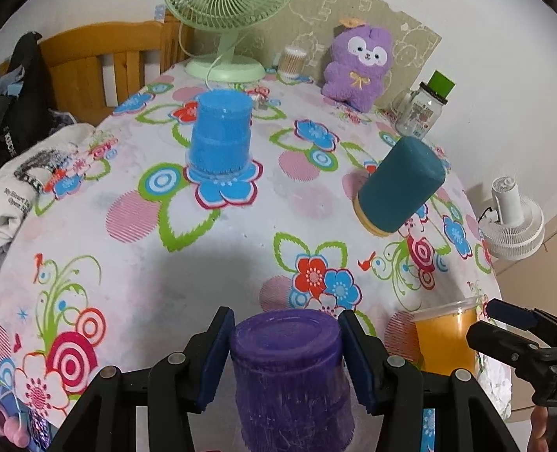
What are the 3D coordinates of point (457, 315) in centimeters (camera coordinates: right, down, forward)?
(15.3, 7.2, 15.3)

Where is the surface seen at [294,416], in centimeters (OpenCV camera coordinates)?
(0.6, 7.8, 7.6)

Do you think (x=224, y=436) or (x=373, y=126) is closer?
(x=224, y=436)

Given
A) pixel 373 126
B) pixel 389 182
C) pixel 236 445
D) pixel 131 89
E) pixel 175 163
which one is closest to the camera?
pixel 236 445

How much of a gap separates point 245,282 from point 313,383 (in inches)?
4.78

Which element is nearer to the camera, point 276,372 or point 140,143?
point 276,372

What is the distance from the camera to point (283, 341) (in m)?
0.096

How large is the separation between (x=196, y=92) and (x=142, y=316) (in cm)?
36.7

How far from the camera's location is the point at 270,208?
0.246m

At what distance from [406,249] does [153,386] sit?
0.291 metres

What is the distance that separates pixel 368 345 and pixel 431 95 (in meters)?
0.530

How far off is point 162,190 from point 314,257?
0.549 feet

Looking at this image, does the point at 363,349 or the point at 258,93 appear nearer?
the point at 363,349

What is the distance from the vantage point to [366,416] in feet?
0.478

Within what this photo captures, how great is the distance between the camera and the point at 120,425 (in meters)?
0.042

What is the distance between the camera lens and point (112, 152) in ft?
0.778

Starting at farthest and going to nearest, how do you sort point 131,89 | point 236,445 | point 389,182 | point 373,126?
point 131,89, point 373,126, point 389,182, point 236,445

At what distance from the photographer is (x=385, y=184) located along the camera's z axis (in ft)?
0.748

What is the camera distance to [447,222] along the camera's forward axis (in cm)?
33.6

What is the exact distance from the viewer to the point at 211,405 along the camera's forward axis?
13.1cm

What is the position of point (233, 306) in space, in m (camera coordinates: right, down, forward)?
(-0.035, 0.063, 0.180)

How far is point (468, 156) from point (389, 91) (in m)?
0.372

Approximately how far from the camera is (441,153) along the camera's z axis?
1.741 ft
